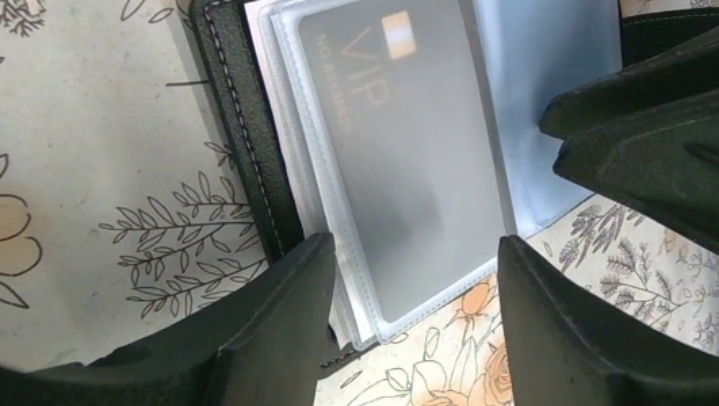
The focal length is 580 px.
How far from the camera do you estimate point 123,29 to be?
0.404ft

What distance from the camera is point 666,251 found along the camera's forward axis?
272mm

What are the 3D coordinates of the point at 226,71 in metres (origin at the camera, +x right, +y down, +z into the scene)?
(-0.029, -0.029, 0.130)

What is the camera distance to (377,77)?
14.7 cm

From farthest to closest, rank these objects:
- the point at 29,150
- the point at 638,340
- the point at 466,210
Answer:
the point at 466,210
the point at 29,150
the point at 638,340

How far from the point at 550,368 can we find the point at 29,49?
4.32 inches

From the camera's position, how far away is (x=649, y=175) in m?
0.16

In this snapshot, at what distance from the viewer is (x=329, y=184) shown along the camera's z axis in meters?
0.15

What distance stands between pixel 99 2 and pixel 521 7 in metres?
0.12

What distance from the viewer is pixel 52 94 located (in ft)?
0.39

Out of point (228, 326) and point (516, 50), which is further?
point (516, 50)

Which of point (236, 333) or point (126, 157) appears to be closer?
point (236, 333)

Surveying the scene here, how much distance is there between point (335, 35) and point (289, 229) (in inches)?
1.90

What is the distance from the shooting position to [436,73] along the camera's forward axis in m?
0.16

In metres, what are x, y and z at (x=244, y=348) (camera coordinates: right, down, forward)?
(-0.015, 0.019, 0.080)

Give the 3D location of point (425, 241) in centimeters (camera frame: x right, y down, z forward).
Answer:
(1.9, 1.1, 16.5)

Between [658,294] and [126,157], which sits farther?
[658,294]

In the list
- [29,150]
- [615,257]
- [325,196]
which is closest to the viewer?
[29,150]

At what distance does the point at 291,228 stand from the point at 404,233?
0.106 ft

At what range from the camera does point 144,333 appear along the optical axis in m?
0.14

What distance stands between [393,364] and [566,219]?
0.299 feet

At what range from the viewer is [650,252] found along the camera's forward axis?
26.3 cm

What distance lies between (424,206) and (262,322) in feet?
0.27
